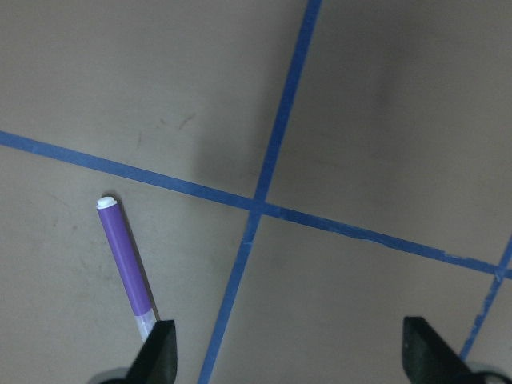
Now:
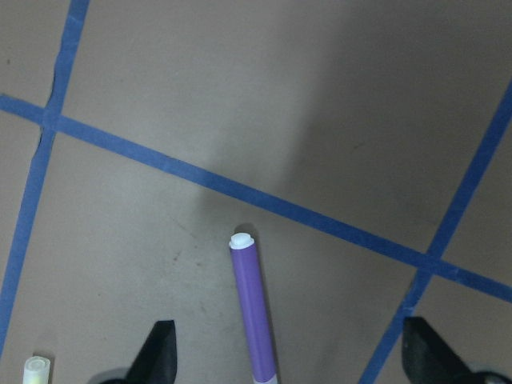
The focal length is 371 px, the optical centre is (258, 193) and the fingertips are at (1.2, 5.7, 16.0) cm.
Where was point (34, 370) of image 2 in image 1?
out of view
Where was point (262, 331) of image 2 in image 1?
[133, 274]
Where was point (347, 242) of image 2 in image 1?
[192, 196]
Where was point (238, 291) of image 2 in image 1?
[109, 243]
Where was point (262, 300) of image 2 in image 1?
[129, 248]
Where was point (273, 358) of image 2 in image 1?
[147, 295]
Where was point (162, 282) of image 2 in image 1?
[46, 246]
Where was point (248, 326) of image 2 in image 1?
[122, 270]
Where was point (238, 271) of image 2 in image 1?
[106, 226]
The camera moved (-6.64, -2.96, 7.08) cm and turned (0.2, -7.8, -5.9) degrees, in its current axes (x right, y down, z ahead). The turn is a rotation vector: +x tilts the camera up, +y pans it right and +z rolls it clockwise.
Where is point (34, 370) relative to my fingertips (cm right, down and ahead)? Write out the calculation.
In image 1: out of view, so can't triangulate
Estimated depth ≈ 24.2 cm
Right of the camera = (x - centre x) · depth / focal length = (34 - 258) · 24.2 / 371 = -14.6 cm
Down from the camera = (y - centre y) · depth / focal length = (370 - 193) · 24.2 / 371 = 11.5 cm
From the fingertips = (right, down, depth) - fingertips = (-14.6, 11.5, 24.2) - (1.2, 5.7, 16.0) = (-15.8, 5.8, 8.2) cm
If I closed now, would that point be between the fingertips? no
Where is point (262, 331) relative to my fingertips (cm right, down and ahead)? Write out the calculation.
In image 1: (133, 274)
Lens distortion: small
Without the rotation = (133, 274) rotated by (-0.2, 7.8, 5.9) degrees = (180, 262)
Parallax in x = 180 - 262 = -82 px
Pixels from centre = 180 - 258 = -78 px
Depth = (focal length · move right - pixels from centre · move ahead) / parallax = (371 · (-6.64) - (-78) · 7.08) / (-82) = (-2463.44 - (-552.24)) / (-82) = -1911.2 / (-82) = 23.3 cm
Right of the camera = (x - centre x) · depth / focal length = (262 - 258) · 23.3 / 371 = 0.3 cm
Down from the camera = (y - centre y) · depth / focal length = (331 - 193) · 23.3 / 371 = 8.7 cm
From the fingertips = (right, down, depth) - fingertips = (0.3, 8.7, 23.3) - (1.2, 5.7, 16.0) = (-0.9, 3.0, 7.3) cm
If I closed now, would that point be between the fingertips? no
